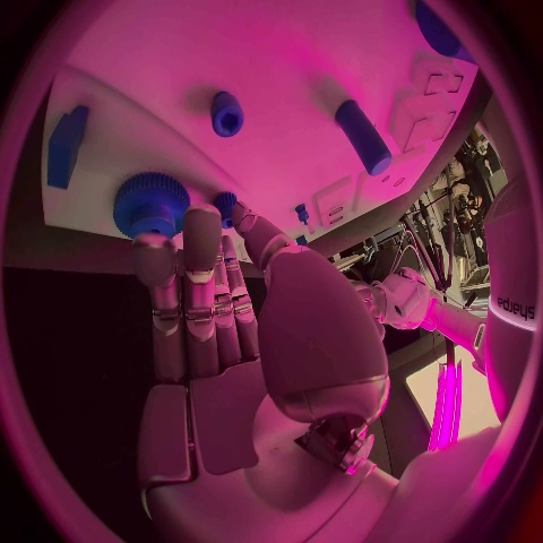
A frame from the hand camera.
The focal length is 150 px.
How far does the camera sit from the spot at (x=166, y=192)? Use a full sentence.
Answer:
The spot at (x=166, y=192) has a depth from the camera of 8.0 cm.
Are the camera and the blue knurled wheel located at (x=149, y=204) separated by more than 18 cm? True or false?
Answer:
False.
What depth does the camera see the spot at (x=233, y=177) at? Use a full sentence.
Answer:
The spot at (x=233, y=177) appears at a camera distance of 10.4 cm.
